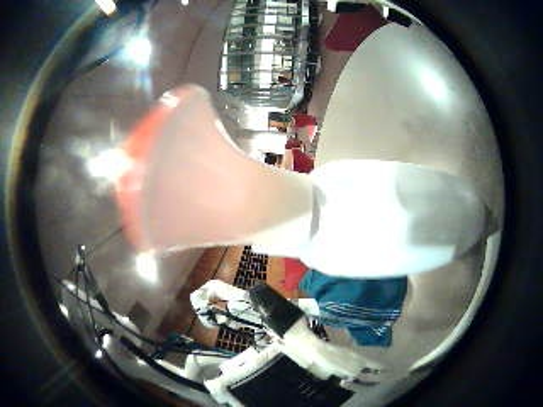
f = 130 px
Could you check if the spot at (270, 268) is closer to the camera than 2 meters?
No
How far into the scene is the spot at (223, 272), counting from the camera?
The camera's distance to the spot at (223, 272) comes out to 3.13 meters.
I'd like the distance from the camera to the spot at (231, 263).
The spot at (231, 263) lies at roughly 3.45 meters from the camera.
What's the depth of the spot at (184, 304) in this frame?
Seen from the camera, the spot at (184, 304) lies at a depth of 2.00 meters.
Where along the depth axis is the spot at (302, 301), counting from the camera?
Relative to the camera, the spot at (302, 301) sits at a depth of 0.52 meters.
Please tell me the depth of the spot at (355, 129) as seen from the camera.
The spot at (355, 129) sits 0.32 meters from the camera.
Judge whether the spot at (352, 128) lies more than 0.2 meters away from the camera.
Yes
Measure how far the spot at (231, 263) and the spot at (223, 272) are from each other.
Straight-line distance, the spot at (231, 263) to the spot at (223, 272): 0.38 meters.
